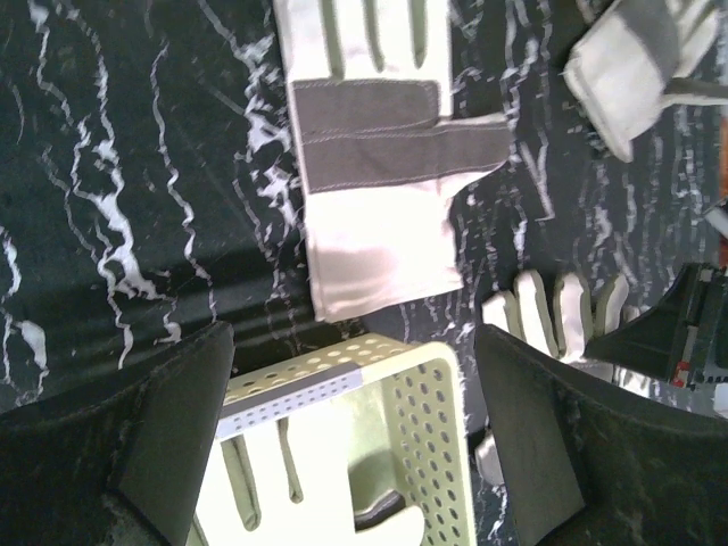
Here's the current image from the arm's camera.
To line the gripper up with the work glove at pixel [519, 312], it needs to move 0.147 meters right.
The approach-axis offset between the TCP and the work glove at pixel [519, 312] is 0.154 meters.
